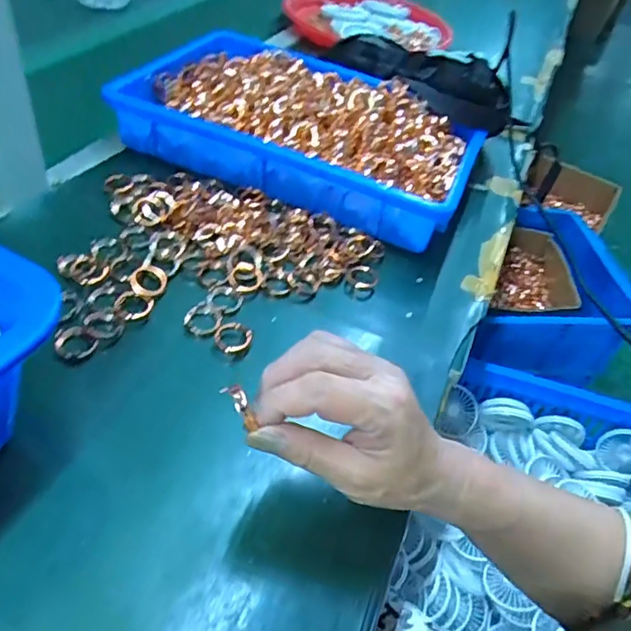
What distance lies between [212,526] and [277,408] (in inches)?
4.46

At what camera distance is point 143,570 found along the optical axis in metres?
0.311

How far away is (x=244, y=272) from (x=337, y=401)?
227 millimetres

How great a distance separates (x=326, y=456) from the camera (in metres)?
0.274

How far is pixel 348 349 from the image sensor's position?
0.963ft

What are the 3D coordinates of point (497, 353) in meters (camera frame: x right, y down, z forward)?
(0.390, 0.081, 1.198)

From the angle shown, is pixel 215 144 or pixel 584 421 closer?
pixel 215 144

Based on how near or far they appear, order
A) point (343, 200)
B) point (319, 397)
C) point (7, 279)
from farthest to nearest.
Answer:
point (343, 200) → point (7, 279) → point (319, 397)

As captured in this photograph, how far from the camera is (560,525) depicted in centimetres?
32.2

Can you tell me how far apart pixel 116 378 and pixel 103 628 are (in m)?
0.160

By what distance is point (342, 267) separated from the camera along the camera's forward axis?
0.498m

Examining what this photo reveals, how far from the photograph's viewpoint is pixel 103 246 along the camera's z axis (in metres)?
0.468

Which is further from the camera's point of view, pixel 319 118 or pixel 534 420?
pixel 534 420

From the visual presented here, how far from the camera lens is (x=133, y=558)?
315 mm

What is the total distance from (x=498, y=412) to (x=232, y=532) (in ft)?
2.241

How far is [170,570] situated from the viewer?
31.3 cm

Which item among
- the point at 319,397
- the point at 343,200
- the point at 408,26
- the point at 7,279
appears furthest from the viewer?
the point at 408,26

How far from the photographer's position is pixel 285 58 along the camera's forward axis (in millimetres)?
625

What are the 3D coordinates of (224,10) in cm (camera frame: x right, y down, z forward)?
(-19.9, -67.1, 122.7)

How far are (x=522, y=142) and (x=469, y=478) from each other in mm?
597

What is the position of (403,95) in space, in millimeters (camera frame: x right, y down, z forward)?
(98, -245, 623)

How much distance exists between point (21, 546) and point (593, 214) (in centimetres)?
179.4
